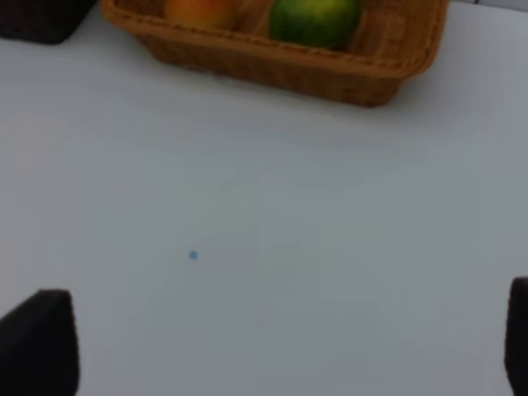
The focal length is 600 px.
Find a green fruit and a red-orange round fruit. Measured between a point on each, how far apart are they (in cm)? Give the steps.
Green fruit: pixel (314, 13), depth ≈ 52.0 cm
Red-orange round fruit: pixel (199, 2), depth ≈ 54.1 cm
Offset across the image ≈ 10.3 cm
Depth offset = 54.1 − 52.0 = 2.1 cm
Distance = √(offset across the image² + depth offset²) = √(10.3² + 2.1²) = 10.5 cm
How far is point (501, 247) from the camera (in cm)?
43.9
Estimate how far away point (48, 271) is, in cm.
43.0
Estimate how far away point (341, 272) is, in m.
0.427
